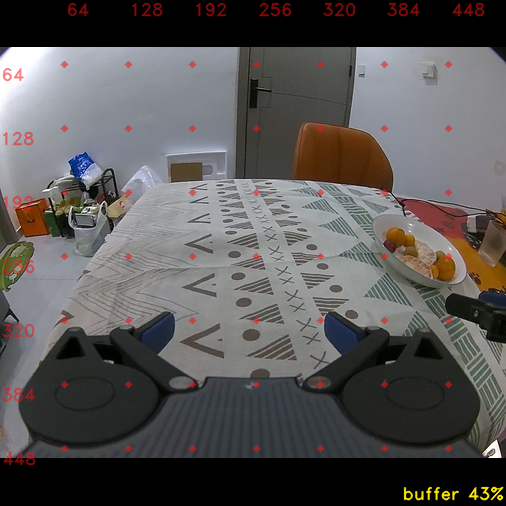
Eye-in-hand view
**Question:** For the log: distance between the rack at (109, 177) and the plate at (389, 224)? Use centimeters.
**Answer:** 186.9 cm

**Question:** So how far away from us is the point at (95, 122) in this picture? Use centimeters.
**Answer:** 129.7 cm

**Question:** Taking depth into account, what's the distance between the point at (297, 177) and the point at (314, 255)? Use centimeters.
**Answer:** 49.4 cm

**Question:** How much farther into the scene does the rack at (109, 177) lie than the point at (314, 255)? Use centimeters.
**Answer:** 116.9 cm

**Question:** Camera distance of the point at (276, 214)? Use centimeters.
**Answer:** 44.3 cm

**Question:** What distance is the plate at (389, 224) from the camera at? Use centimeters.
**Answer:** 40.1 cm

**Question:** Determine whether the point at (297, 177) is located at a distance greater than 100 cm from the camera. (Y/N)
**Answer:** N

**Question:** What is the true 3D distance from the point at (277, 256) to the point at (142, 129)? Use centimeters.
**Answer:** 166.7 cm

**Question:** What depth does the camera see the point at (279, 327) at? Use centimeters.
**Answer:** 24.9 cm

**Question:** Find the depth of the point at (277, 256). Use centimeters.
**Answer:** 35.2 cm

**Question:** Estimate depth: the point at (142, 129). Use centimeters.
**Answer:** 142.5 cm

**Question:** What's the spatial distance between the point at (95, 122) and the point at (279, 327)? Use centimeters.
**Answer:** 196.6 cm

